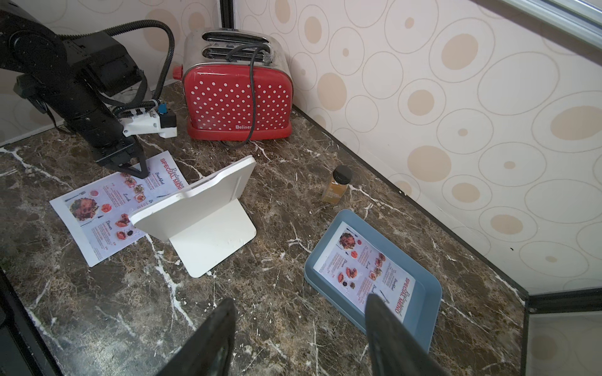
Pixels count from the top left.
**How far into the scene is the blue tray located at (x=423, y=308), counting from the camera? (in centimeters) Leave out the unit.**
45.6

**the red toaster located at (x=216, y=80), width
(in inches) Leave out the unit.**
9.3

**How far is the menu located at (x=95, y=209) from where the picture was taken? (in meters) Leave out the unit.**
0.423

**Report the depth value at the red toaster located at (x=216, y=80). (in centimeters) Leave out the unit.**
43.9

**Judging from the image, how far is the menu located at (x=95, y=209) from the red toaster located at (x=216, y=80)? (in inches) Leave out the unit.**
13.6

